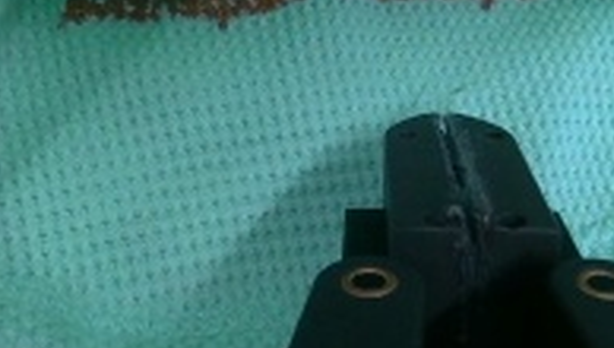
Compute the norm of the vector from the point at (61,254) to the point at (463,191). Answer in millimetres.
53

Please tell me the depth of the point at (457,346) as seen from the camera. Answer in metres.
0.075

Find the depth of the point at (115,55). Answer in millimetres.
97

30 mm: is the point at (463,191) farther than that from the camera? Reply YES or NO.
YES

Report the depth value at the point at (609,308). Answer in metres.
0.063

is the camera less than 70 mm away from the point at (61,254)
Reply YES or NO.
NO

